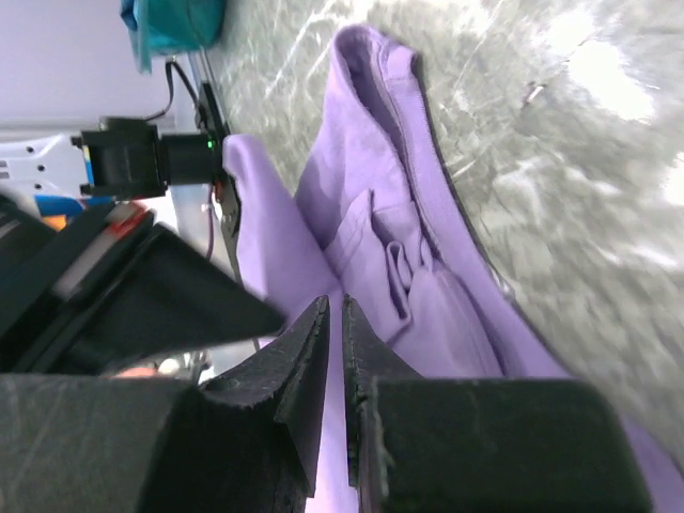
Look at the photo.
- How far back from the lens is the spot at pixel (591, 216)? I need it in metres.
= 0.131
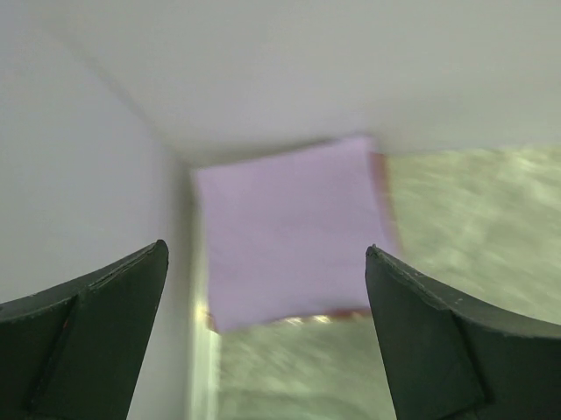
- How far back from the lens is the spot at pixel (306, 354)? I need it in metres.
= 0.436
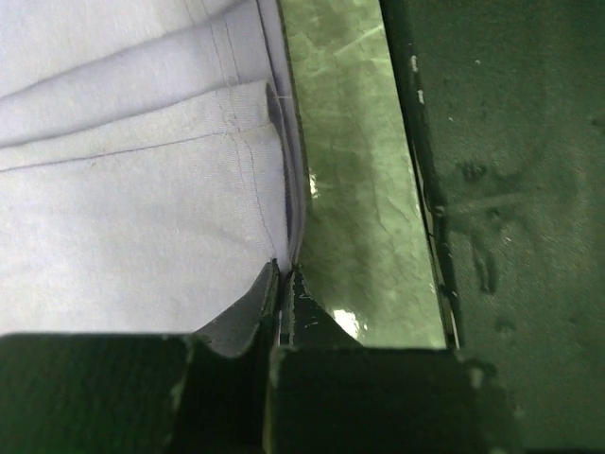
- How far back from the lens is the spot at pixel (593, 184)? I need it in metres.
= 0.119
